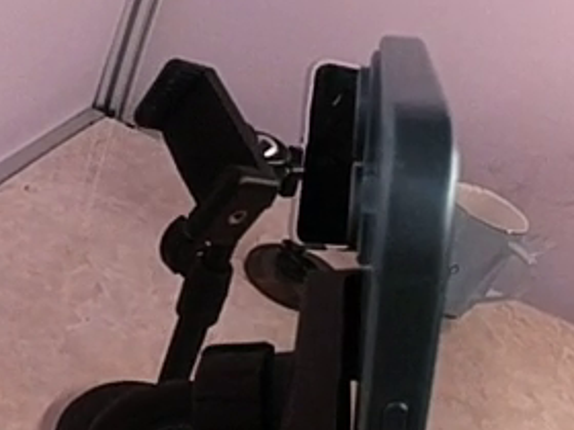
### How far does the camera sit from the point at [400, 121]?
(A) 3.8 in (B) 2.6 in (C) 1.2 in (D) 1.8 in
B

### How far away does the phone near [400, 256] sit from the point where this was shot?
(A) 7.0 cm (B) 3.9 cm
A

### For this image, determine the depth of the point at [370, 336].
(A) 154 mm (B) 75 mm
B

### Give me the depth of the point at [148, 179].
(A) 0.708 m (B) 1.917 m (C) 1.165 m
A

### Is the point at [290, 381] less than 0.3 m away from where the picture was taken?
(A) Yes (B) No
A

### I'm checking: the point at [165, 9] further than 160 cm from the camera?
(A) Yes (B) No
B

